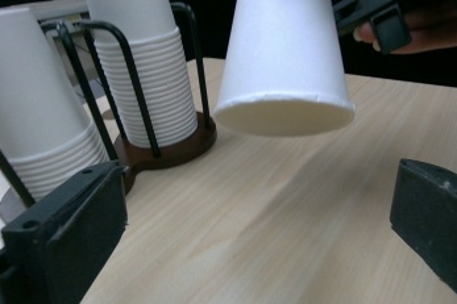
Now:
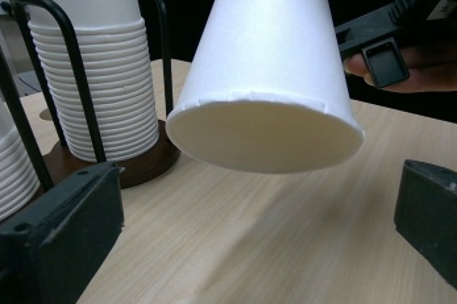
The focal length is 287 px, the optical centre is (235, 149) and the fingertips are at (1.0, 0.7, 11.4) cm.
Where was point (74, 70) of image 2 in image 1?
[130, 75]
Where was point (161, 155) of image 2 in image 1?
[200, 139]
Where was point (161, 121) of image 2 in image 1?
[199, 112]
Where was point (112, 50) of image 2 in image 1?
[157, 56]
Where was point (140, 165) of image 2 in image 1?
[182, 148]
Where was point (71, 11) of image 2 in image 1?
[125, 28]
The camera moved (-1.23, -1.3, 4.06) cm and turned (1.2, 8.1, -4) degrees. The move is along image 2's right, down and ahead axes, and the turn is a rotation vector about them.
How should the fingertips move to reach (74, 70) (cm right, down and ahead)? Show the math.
Match in image 1: (130, 75)
Lens distortion: small
Without the rotation = (130, 75) rotated by (-1.2, -8.1, 4) degrees = (88, 68)
Disparity in x = 88 − 74 = 14 px
Pixels from centre = 88 − 235 = -147 px
Depth = (focal length × move right − pixels from centre × move ahead) / disparity = (287 × (-1.23) − (-147) × 4.06) / 14 = (-353.01 − (-596.82)) / 14 = 243.81 / 14 = 17.4 cm
Right of the camera = (x − centre x) × depth / focal length = (74 − 235) × 17.4 / 287 = -9.8 cm
Down from the camera = (y − centre y) × depth / focal length = (70 − 149) × 17.4 / 287 = -4.8 cm
Offset = (right, down, depth) − fingertips = (-9.8, -4.8, 17.4) − (1.0, 0.7, 11.4) = (-10.8, -5.5, 6.0) cm
Between the fingers? no
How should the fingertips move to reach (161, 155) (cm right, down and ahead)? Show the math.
Match in image 1: (200, 139)
Lens distortion: small
Without the rotation = (200, 139) rotated by (-1.2, -8.1, 4) degrees = (158, 141)
Disparity in y = 141 − 155 = -14 px
Pixels from centre = 141 − 149 = -8 px
Depth = (focal length × move down − pixels from centre × move ahead) / disparity = (287 × (-1.3) − (-8) × 4.06) / (-14) = (-373.1 − (-32.48)) / (-14) = -340.62 / (-14) = 24.3 cm
Right of the camera = (x − centre x) × depth / focal length = (161 − 235) × 24.3 / 287 = -6.3 cm
Down from the camera = (y − centre y) × depth / focal length = (155 − 149) × 24.3 / 287 = 0.5 cm
Offset = (right, down, depth) − fingertips = (-6.3, 0.5, 24.3) − (1.0, 0.7, 11.4) = (-7.3, -0.2, 12.9) cm
Between the fingers? no
